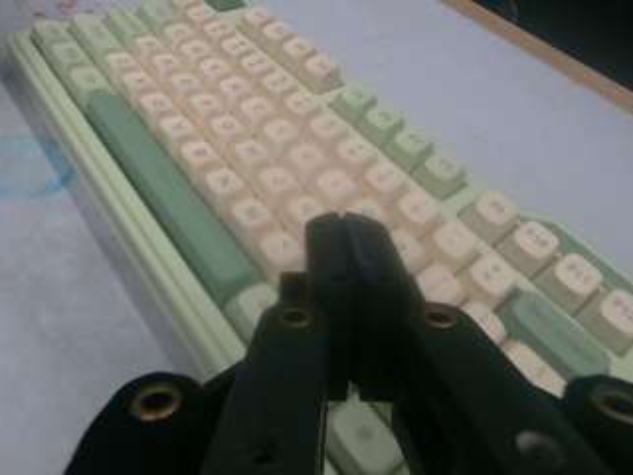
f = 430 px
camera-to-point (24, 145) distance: 19.7 cm
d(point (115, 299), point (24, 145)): 9.9 cm
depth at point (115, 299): 15.8 cm
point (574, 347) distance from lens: 14.3 cm
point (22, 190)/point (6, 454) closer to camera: point (6, 454)
